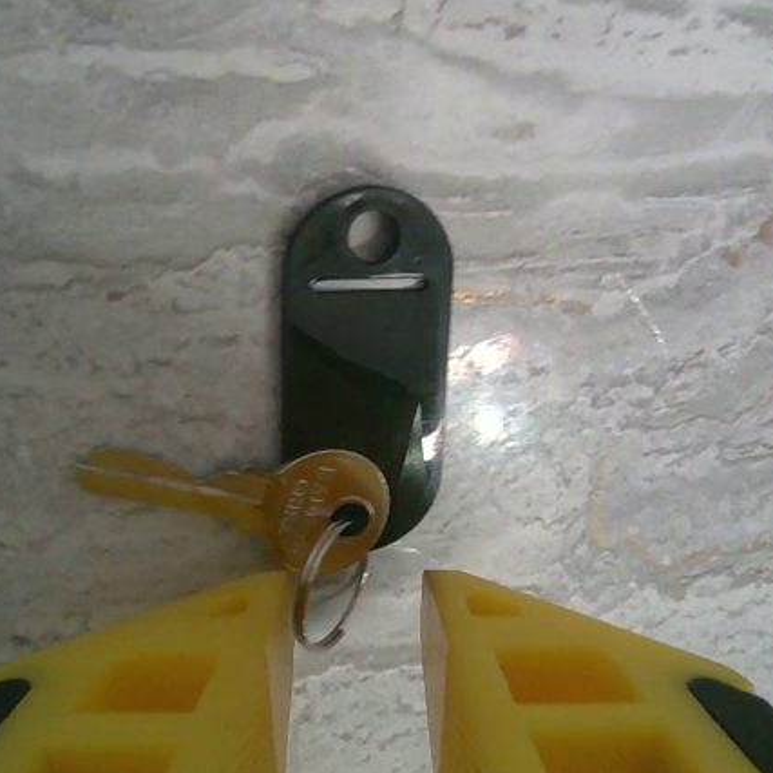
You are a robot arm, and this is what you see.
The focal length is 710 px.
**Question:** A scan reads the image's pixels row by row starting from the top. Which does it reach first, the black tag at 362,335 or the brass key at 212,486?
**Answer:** The black tag.

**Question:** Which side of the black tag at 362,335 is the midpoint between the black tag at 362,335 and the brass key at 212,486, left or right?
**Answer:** Left.

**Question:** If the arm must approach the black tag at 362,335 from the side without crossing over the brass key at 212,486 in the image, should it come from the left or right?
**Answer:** Right.

